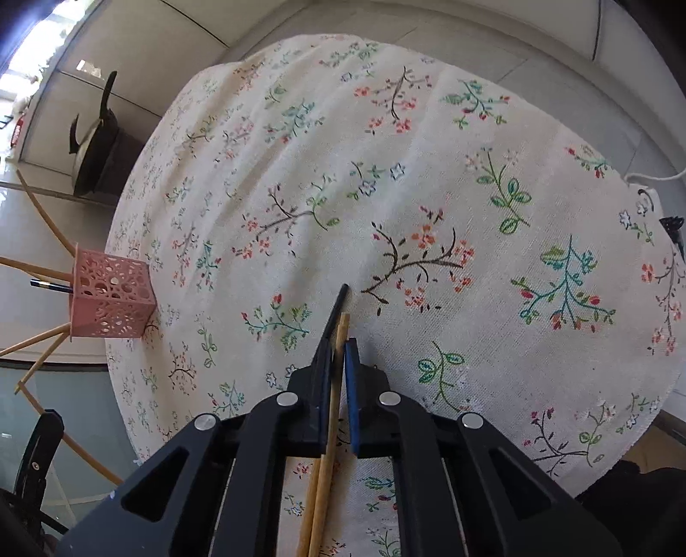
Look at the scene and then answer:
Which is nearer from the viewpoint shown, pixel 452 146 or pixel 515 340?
pixel 515 340

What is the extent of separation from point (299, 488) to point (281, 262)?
15.1 cm

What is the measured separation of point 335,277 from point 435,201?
65 mm

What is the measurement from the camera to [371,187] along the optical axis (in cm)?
13.7

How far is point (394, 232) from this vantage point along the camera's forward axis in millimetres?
128

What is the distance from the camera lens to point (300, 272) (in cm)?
15.0

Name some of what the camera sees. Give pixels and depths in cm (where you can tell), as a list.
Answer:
- black chopstick (336,306): 13.7 cm
- pink holder (109,295)
- wooden chopstick (341,329): 12.5 cm

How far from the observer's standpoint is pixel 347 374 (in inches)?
3.89

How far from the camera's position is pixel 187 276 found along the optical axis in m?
0.211

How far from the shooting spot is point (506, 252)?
102mm

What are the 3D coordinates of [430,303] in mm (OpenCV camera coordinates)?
(43, 10, 117)

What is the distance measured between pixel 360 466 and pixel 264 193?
0.601ft

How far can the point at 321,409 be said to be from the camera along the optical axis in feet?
0.256

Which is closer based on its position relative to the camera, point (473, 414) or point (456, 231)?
point (473, 414)

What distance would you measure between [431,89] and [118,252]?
0.471 metres

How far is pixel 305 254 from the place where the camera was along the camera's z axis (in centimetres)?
15.0

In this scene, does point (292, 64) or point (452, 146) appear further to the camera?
point (292, 64)

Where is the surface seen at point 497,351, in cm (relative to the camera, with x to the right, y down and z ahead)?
(7.0, 3.0, 9.9)
